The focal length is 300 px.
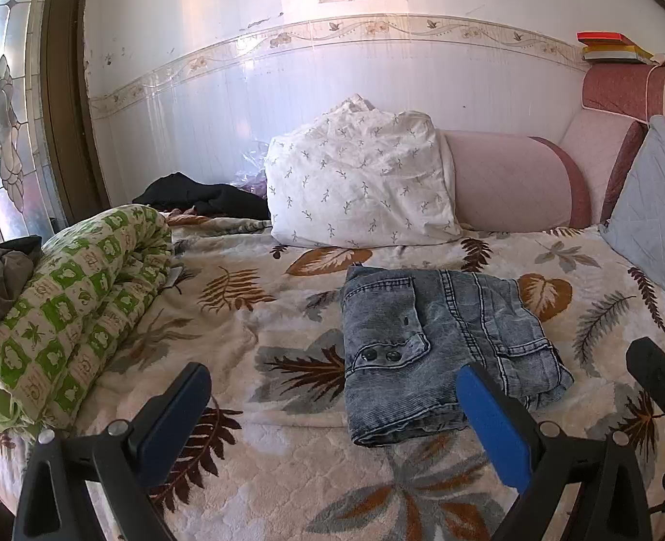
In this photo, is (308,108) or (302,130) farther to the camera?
(308,108)

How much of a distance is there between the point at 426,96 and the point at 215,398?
0.90 metres

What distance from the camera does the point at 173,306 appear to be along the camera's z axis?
0.43m

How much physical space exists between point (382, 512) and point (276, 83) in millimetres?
990

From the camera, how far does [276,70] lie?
2.466 feet

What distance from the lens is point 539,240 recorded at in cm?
54.0

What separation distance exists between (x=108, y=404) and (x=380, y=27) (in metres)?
1.04

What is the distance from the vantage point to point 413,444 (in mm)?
219

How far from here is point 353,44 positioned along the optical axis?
0.69 metres

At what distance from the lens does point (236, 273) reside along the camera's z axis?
510mm

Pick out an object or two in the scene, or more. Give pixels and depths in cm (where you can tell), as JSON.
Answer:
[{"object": "white pillow", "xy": [360, 181], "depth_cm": 52.9}, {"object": "rolled green-and-white quilt", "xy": [75, 308]}, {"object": "leaf-patterned blanket", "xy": [289, 477], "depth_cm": 19.6}]

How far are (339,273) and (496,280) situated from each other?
248 millimetres

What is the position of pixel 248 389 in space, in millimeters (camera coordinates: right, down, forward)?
(-89, 125, 289)

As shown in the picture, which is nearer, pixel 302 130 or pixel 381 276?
pixel 381 276

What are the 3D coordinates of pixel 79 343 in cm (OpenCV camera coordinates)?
(-31.3, 8.8, 26.1)

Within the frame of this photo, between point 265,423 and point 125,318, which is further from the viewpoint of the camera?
point 125,318

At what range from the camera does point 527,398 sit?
0.660ft

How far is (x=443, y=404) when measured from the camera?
0.19 m
